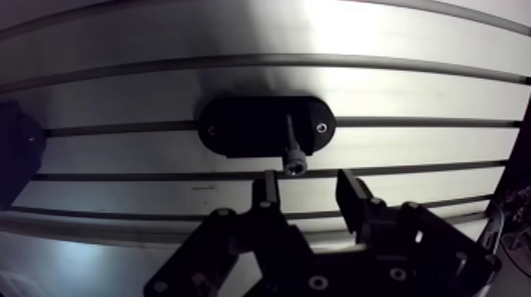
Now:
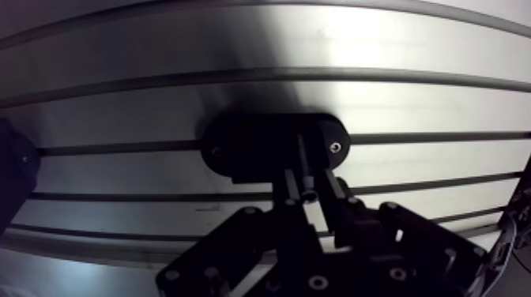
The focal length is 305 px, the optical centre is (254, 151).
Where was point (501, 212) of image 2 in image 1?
[488, 201]
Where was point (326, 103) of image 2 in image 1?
[314, 87]
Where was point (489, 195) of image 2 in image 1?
[475, 182]
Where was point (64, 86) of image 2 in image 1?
[72, 70]
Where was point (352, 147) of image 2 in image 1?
[337, 129]
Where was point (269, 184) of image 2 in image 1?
[261, 164]
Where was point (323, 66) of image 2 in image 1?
[311, 53]
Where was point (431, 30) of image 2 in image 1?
[411, 20]
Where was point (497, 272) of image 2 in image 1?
hidden
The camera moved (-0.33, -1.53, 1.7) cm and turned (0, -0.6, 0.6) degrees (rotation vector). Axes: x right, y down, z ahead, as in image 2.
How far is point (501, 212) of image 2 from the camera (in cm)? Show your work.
In image 1: (488, 201)
Lens distortion: too large to triangulate
Depth by eye ≈ 26.8 cm
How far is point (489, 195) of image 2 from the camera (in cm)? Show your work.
In image 1: (475, 182)
Lens distortion: too large to triangulate
Depth by eye ≈ 25.2 cm
